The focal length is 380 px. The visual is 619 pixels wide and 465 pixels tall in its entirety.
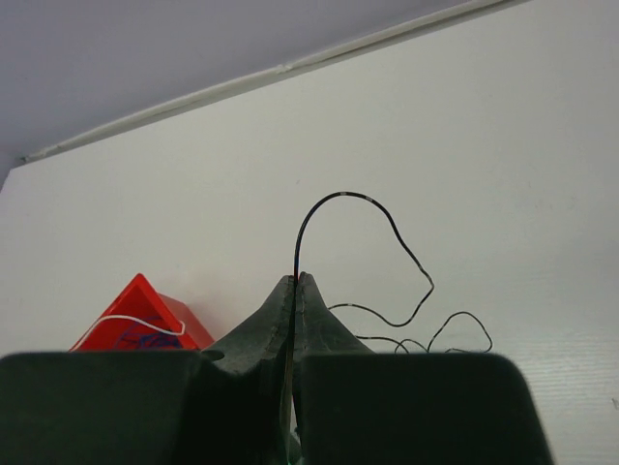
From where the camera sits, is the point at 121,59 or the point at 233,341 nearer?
the point at 233,341

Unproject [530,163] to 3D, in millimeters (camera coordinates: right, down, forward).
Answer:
(218, -71, 376)

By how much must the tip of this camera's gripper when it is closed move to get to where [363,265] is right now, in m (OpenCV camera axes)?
(0.058, 0.012, 0.245)

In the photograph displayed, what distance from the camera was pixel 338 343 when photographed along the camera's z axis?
3.22 inches

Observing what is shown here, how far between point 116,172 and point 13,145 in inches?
12.52

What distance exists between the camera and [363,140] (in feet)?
1.532

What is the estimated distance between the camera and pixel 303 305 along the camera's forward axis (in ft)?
0.356

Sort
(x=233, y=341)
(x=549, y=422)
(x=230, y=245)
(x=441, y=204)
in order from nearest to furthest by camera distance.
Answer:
(x=233, y=341)
(x=549, y=422)
(x=441, y=204)
(x=230, y=245)

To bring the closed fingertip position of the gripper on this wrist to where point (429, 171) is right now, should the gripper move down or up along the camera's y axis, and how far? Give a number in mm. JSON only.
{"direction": "up", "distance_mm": 88}

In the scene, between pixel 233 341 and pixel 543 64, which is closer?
pixel 233 341

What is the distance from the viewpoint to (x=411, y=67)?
0.491 metres

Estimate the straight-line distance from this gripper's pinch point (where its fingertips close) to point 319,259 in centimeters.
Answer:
26.8

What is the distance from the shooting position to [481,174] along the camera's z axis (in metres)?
0.390

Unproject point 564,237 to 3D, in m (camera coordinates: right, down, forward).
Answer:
(0.224, 0.002, 0.335)

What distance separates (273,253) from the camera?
1.451ft

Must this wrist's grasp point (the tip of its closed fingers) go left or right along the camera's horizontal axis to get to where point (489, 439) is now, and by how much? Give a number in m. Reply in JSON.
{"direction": "right", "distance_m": 0.019}

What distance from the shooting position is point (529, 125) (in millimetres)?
395

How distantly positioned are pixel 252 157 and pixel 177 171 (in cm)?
12.9

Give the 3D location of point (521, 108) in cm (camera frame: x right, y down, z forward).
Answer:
(22.6, -13.7, 40.7)

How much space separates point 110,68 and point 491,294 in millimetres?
632

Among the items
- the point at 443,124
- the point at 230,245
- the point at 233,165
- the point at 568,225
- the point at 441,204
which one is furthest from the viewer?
the point at 233,165

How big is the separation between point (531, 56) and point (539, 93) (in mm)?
56

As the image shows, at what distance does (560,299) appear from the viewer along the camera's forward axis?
1.034 feet

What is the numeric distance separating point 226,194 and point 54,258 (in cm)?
31.3

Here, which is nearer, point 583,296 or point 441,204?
point 583,296

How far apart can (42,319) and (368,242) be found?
1.572 ft

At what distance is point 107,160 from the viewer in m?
0.656
